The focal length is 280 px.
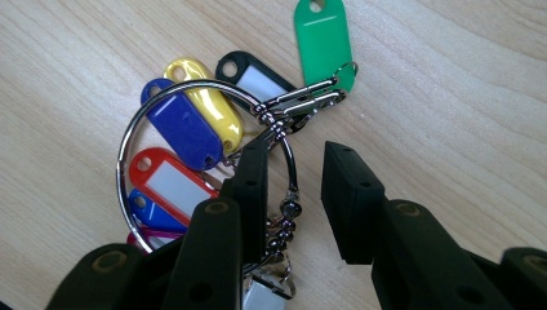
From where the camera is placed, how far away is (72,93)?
13.3 centimetres

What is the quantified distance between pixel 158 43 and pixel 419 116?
0.415 feet

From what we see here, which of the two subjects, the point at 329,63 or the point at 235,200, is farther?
the point at 329,63

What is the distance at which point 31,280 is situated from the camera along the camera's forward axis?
15.0 cm

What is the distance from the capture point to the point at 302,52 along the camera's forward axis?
4.82 inches

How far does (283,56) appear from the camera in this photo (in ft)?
0.420

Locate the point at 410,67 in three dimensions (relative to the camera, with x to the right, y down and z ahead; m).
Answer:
(0.063, -0.040, 0.128)

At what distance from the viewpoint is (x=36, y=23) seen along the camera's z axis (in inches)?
5.03

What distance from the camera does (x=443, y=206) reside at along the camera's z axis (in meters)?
0.139

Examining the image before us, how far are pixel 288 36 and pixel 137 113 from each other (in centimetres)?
7.7

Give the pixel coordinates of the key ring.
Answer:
[125,151]

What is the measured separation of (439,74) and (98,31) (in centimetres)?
15.8

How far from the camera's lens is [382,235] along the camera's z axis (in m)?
0.070

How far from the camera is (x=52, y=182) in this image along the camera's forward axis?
14.1 cm

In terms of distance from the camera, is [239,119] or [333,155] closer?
[333,155]

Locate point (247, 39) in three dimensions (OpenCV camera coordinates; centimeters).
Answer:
(-1.2, -5.2, 12.7)

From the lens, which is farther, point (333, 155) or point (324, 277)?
point (324, 277)

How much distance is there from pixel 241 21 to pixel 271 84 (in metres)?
0.031
